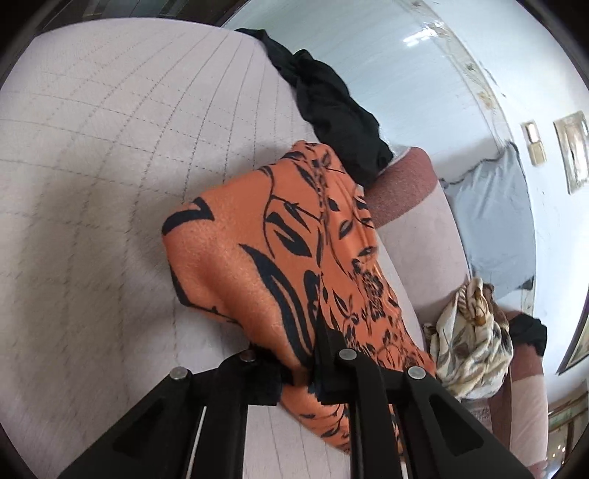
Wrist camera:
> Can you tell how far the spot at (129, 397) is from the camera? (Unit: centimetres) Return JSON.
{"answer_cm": 7.9}
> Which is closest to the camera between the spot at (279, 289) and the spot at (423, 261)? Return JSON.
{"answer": "spot at (279, 289)"}
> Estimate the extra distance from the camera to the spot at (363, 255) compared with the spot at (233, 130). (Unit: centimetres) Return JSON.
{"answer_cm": 7.2}
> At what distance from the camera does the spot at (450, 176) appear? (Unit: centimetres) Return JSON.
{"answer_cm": 63.0}
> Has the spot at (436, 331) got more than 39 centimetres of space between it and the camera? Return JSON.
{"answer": true}
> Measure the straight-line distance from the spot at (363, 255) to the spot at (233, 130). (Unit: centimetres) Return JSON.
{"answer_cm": 22.3}
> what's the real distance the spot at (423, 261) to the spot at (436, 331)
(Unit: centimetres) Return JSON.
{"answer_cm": 23.9}
